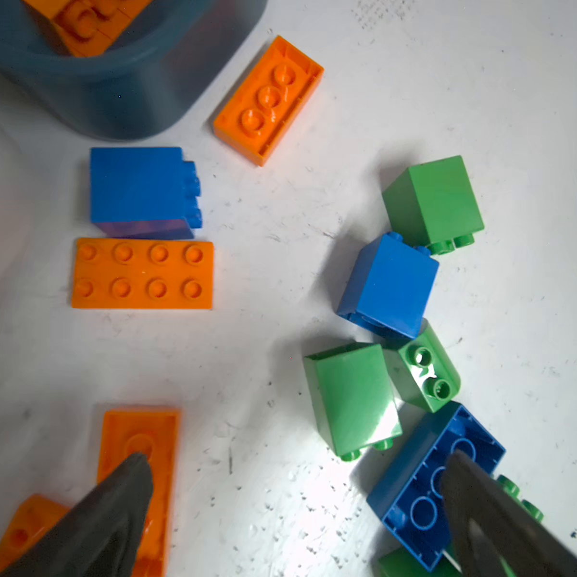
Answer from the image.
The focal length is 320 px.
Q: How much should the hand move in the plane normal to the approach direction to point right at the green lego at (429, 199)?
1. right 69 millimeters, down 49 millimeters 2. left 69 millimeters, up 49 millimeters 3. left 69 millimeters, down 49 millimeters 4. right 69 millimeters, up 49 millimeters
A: 4.
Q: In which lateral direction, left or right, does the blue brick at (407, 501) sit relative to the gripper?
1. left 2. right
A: 2.
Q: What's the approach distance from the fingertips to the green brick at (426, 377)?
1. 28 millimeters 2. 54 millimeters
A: 2.
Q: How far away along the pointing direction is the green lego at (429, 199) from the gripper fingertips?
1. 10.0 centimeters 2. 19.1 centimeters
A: 1.
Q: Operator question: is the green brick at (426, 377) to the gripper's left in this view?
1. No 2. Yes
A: 1.
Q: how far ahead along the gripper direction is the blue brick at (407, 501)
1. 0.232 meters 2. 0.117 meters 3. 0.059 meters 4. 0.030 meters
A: 4.
